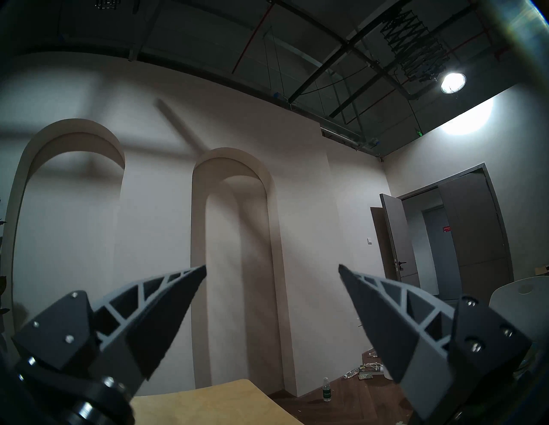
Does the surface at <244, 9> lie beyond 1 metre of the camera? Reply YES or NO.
YES
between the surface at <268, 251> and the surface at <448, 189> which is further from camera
the surface at <448, 189>
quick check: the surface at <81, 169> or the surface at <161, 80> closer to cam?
the surface at <81, 169>
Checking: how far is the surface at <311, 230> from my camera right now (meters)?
about 2.15 metres
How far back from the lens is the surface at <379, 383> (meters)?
about 1.50 metres
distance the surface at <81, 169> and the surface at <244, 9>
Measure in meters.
about 3.36 metres
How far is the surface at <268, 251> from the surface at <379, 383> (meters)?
about 1.52 metres
